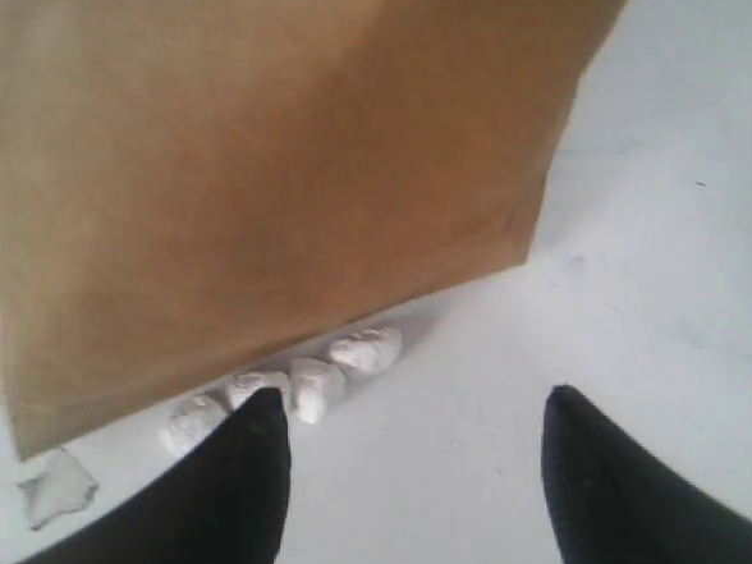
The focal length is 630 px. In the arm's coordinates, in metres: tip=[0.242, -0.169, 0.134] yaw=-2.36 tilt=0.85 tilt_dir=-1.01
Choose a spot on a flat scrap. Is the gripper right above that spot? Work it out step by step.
Flat scrap: at (51, 485)
Spot straight below the gripper: (329, 502)
Offset right in the image ≈ -0.093 m
Offset up in the image ≈ 0.003 m
Image right, in the arm's axes = (cos(yaw), sin(yaw)) = (cos(-2.36), sin(-2.36)) = (-0.710, -0.704)
Image up, in the arm's axes = (-sin(yaw), cos(yaw)) = (0.704, -0.710)
Move = offset right × image right + offset up × image up = -0.093 × (-0.710, -0.704) + 0.003 × (0.704, -0.710) = (0.068, 0.063) m
New position = tip + move = (0.242, -0.169) + (0.068, 0.063) = (0.310, -0.106) m
Length of the move = √(0.068² + 0.063²) = 0.093 m
Lined up (within 0.02 m)? 0.093 ≥ 0.02, so no
